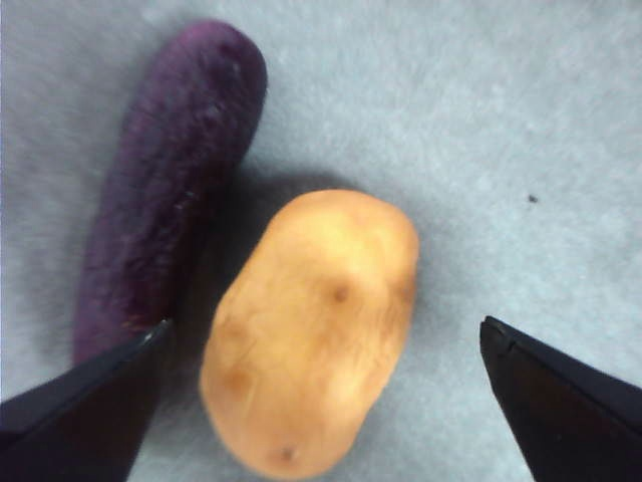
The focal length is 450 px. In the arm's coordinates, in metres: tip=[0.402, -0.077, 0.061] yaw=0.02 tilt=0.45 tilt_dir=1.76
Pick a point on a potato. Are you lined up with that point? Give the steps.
Potato: at (304, 348)
Spot straight below the gripper: (328, 333)
Gap right in the image ~ -0.007 m
Gap up in the image ~ -0.004 m
Image right, in the arm's axes = (cos(yaw), sin(yaw)) = (cos(0.02), sin(0.02)) = (1.000, 0.020)
Image up, in the arm's axes = (-sin(yaw), cos(yaw)) = (-0.020, 1.000)
Move = gap right * image right + gap up * image up = -0.007 * (1.000, 0.020) + (-0.004) * (-0.020, 1.000) = (-0.007, -0.004) m
Target = tip + move = (0.402, -0.077) + (-0.007, -0.004) = (0.395, -0.081) m
Length of the move = sqrt((-0.007)**2 + (-0.004)**2) = 0.008 m
Lined up (within 0.02 m)? 0.008 < 0.02, so yes
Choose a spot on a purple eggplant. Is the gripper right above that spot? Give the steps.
Purple eggplant: at (195, 112)
Spot straight below the gripper: (328, 333)
Gap right in the image ~ -0.048 m
Gap up in the image ~ 0.074 m
Image right, in the arm's axes = (cos(yaw), sin(yaw)) = (cos(0.02), sin(0.02)) = (1.000, 0.020)
Image up, in the arm's axes = (-sin(yaw), cos(yaw)) = (-0.020, 1.000)
Move = gap right * image right + gap up * image up = -0.048 * (1.000, 0.020) + 0.074 * (-0.020, 1.000) = (-0.049, 0.073) m
Target = tip + move = (0.402, -0.077) + (-0.049, 0.073) = (0.353, -0.004) m
Length of the move = sqrt((-0.049)**2 + 0.073**2) = 0.088 m
Lined up (within 0.02 m)? 0.088 >= 0.02, so no
